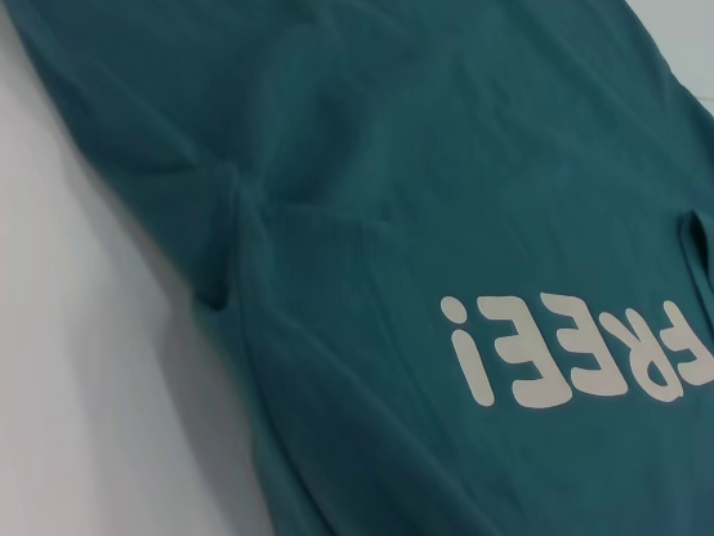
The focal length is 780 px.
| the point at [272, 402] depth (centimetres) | 24 |
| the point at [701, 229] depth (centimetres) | 45 |
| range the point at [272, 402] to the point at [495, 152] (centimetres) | 23 |
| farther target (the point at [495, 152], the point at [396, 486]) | point at [495, 152] |
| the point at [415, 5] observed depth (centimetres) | 47 |
